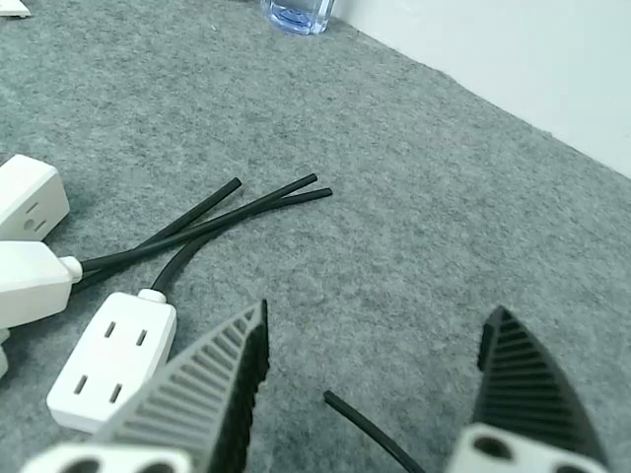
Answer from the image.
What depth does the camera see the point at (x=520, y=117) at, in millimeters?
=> Looks like 389 millimeters.
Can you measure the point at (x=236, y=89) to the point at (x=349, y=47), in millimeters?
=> Roughly 122 millimeters in a straight line.
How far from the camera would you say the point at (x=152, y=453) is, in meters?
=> About 0.074 meters from the camera.
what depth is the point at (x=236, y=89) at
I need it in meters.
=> 0.292 meters or so.
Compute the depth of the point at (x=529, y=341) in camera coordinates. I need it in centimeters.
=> It's about 10.3 centimeters away.
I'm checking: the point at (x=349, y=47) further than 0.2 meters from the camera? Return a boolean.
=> true
